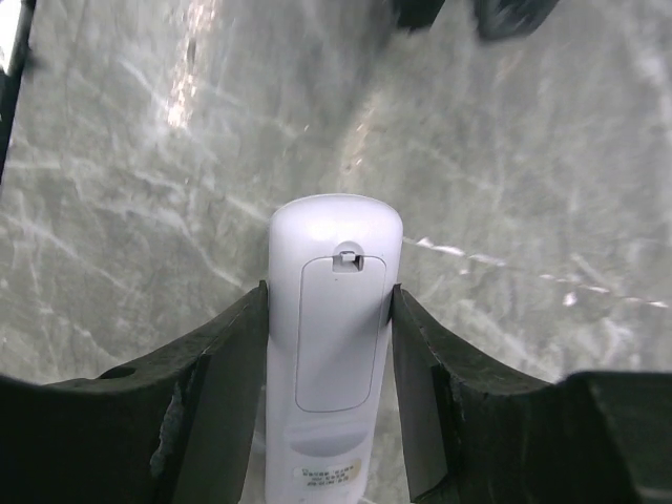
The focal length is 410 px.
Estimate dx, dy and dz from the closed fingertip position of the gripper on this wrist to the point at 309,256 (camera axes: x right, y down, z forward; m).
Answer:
(-0.005, -0.016, -0.020)

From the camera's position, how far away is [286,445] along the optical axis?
6.11 inches

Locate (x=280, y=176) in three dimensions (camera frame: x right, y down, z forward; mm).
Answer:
(-26, -31, 173)

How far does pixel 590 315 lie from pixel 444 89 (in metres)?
0.14

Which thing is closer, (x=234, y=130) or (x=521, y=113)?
(x=234, y=130)

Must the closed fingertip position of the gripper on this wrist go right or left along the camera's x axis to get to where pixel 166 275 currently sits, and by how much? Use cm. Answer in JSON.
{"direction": "left", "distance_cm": 6.7}

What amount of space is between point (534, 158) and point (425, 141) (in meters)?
0.06

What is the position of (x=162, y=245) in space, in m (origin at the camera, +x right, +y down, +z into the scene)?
(-0.074, -0.002, 0.167)

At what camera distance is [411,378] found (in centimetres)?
10.0

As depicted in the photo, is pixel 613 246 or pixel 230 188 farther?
pixel 613 246

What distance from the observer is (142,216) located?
165mm

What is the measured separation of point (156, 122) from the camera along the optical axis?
161 mm

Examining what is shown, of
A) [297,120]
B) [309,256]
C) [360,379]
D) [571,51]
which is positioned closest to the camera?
[309,256]

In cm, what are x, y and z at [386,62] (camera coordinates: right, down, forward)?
(1.8, -8.0, 17.6)

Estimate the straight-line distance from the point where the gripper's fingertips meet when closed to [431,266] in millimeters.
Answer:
63

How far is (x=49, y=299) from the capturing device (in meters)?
0.16

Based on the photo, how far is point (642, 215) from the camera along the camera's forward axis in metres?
0.21

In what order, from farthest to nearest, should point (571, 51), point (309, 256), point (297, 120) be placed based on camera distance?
point (571, 51) > point (297, 120) > point (309, 256)

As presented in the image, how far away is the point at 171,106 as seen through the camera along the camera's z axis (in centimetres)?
16.2

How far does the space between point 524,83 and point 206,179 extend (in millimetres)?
149

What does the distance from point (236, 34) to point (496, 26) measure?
4.62 inches

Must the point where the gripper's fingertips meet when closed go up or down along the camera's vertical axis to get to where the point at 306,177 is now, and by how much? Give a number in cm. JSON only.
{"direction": "up", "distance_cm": 4.9}

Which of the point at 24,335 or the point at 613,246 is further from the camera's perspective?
the point at 613,246

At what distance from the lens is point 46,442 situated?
0.04 meters

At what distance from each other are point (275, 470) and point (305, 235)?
10.0cm

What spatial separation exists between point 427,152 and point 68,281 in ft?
0.52

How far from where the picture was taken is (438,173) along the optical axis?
7.33 inches
